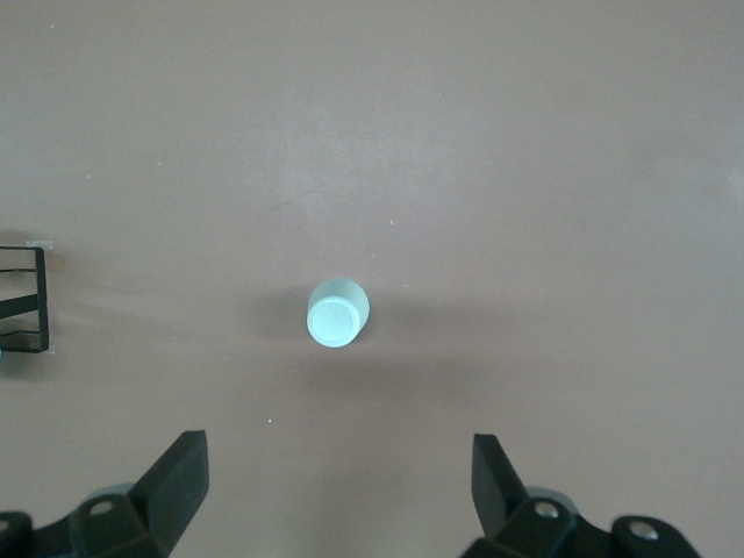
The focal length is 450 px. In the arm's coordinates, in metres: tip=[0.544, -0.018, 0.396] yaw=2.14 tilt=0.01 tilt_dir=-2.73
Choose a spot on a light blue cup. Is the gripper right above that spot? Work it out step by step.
Light blue cup: at (340, 302)
Going straight down, the gripper lands at: (362, 299)
Error right in the image ≈ -0.023 m
Error up in the image ≈ 0.004 m
Image right, in the arm's axes = (cos(yaw), sin(yaw)) = (cos(2.14), sin(2.14)) = (-0.539, 0.842)
Image up, in the arm's axes = (-sin(yaw), cos(yaw)) = (-0.842, -0.539)
Move = error right × image right + error up × image up = -0.023 × (-0.539, 0.842) + 0.004 × (-0.842, -0.539) = (0.009, -0.022) m
Goal = tip + move = (0.544, -0.018) + (0.009, -0.022) = (0.553, -0.040) m
Length of the move = √(0.009² + (-0.022)²) = 0.024 m
Lined up (within 0.02 m)? 0.024 ≥ 0.02, so no
